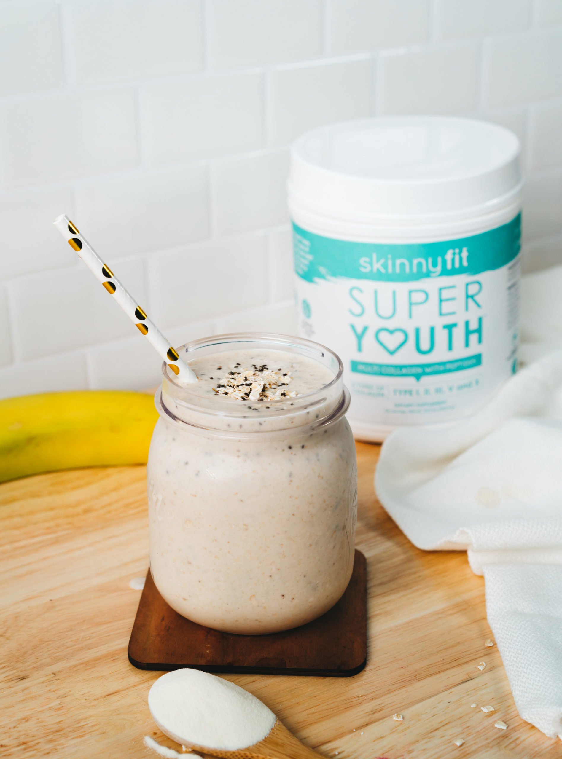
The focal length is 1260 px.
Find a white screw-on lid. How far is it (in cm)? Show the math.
Pixel: (406, 171)
Opposite edges: (290, 173), (518, 166)
Apparent size = √((518 - 290)² + (173 - 166)²) = 228 px
Real size ≈ 12.1 cm
Depth = focal length × real size / apparent size = 1260 × 12.1 / 228 = 66.9 cm
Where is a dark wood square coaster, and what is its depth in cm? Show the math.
Pixel: (256, 651)
Opposite edges: (130, 642), (365, 635)
Apparent size = √((365 - 130)² + (642 - 635)²) = 235 px
Real size ≈ 10.1 cm
Depth = focal length × real size / apparent size = 1260 × 10.1 / 235 = 54.2 cm
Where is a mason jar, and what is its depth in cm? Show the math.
Pixel: (252, 491)
Opposite edges: (245, 632), (263, 334)
Apparent size = √((263 - 245)² + (632 - 334)²) = 299 px
Real size ≈ 12.5 cm
Depth = focal length × real size / apparent size = 1260 × 12.5 / 299 = 52.7 cm
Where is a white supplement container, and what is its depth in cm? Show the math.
Pixel: (408, 262)
Opposite edges: (397, 118), (424, 423)
Apparent size = √((424 - 397)² + (423 - 118)²) = 306 px
Real size ≈ 16.4 cm
Depth = focal length × real size / apparent size = 1260 × 16.4 / 306 = 67.5 cm
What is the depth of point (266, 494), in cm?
51.4
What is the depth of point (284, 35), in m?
0.737
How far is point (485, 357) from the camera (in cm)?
69.0
